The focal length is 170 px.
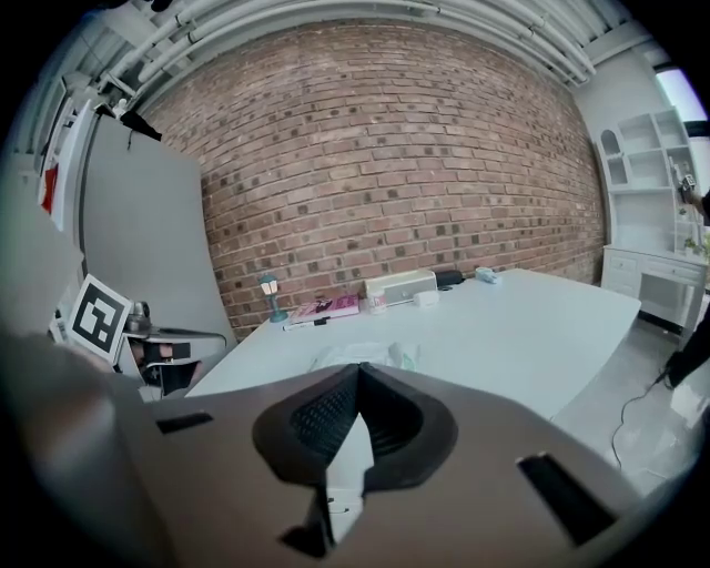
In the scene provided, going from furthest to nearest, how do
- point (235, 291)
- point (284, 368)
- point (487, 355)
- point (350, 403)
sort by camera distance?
point (235, 291)
point (284, 368)
point (487, 355)
point (350, 403)

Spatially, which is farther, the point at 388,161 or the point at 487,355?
the point at 388,161

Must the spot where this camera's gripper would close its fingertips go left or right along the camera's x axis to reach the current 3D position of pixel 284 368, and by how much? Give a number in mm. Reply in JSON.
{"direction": "left", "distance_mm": 153}

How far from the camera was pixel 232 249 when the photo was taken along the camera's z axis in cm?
62.8

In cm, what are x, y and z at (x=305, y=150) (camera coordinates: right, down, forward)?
(-21.9, -53.6, 56.1)

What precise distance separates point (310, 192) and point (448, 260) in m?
0.644

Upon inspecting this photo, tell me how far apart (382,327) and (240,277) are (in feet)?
2.127

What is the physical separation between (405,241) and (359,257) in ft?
0.647

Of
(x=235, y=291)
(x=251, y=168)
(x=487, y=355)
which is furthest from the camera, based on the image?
(x=235, y=291)

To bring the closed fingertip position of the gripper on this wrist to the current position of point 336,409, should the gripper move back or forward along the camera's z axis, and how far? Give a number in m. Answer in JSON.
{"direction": "back", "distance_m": 0.036}

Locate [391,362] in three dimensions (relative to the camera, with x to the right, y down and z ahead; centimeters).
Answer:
(4.9, 12.4, 24.3)

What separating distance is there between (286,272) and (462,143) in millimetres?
984

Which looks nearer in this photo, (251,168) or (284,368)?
(284,368)

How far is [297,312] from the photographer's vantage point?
57.1 cm

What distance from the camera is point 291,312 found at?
26.70 inches

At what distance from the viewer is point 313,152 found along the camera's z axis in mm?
565

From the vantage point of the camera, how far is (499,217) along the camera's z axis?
0.649 meters

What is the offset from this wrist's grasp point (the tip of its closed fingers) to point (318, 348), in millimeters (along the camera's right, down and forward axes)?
(-89, 106, 271)

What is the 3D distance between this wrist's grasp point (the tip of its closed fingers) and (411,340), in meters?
0.281

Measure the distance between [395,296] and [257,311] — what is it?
60.5cm

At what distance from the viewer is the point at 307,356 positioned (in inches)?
13.90

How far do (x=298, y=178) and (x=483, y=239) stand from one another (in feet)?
2.791

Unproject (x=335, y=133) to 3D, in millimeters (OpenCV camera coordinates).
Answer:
(-98, -608, 551)

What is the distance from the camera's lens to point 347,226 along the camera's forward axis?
0.636 meters

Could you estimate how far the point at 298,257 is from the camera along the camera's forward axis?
0.652 meters

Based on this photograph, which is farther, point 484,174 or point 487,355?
point 484,174

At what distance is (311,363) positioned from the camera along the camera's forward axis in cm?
32.8
